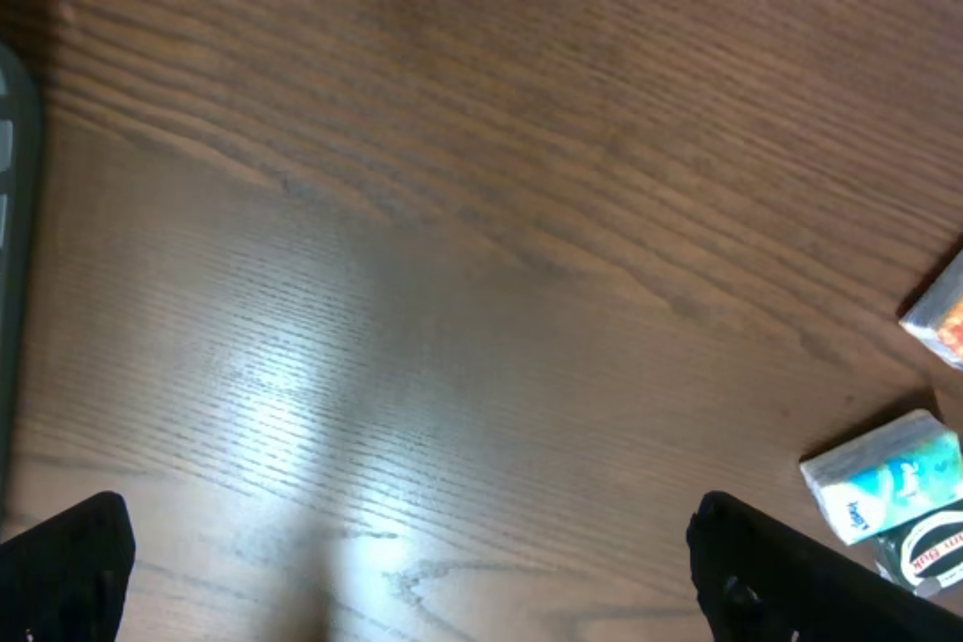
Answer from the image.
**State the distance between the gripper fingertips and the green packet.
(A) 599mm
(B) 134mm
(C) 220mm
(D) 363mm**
D

